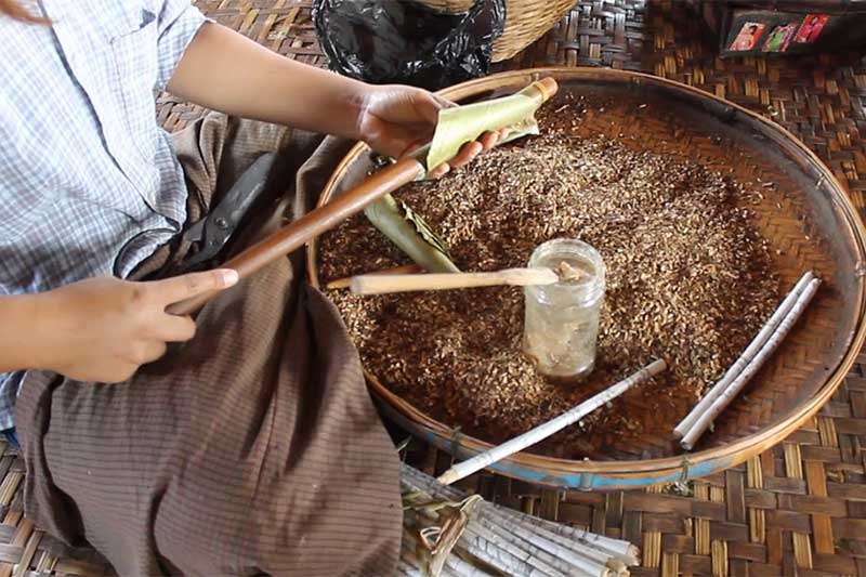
Operator: I want to know how far the spot at pixel column 438, row 210 is from the camera. In cm, please.
Robot: Approximately 120.2 centimeters
Operator: Which one's further back, the spot at pixel column 682, row 271 or the spot at pixel column 42, row 304?
Robot: The spot at pixel column 682, row 271
Operator: How far does the camera sit from the glass jar, in cm?
Robot: Approximately 101.0 centimeters
Operator: Could you estimate how far the spot at pixel column 68, row 117 is from the camera, in cm?
Robot: Approximately 98.4 centimeters
